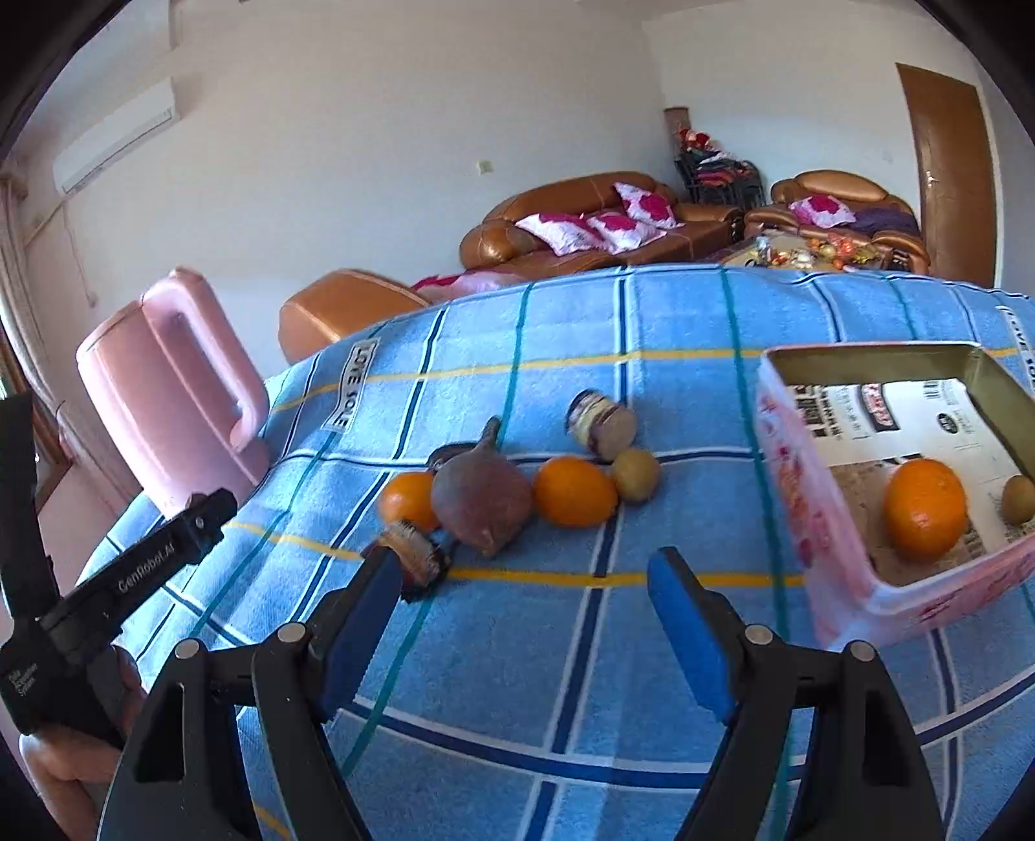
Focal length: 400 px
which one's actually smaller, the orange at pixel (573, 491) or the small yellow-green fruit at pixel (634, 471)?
the small yellow-green fruit
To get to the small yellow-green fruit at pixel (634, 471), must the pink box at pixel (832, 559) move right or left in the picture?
left
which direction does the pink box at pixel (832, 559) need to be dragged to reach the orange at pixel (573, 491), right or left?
left
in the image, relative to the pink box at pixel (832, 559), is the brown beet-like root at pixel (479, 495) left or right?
left
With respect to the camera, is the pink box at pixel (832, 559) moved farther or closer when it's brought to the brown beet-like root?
farther
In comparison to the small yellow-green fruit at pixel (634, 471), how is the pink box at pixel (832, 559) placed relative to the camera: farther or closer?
closer
